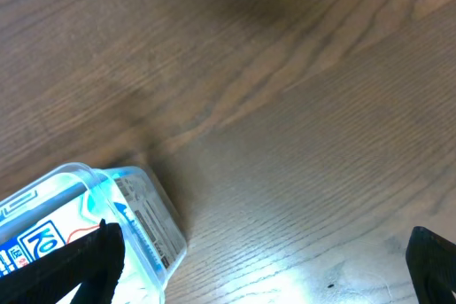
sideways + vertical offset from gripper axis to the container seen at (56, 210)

It's 20.6 centimeters to the left and 10.5 centimeters down in the gripper's frame.

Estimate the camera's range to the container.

28.0 centimeters from the camera.

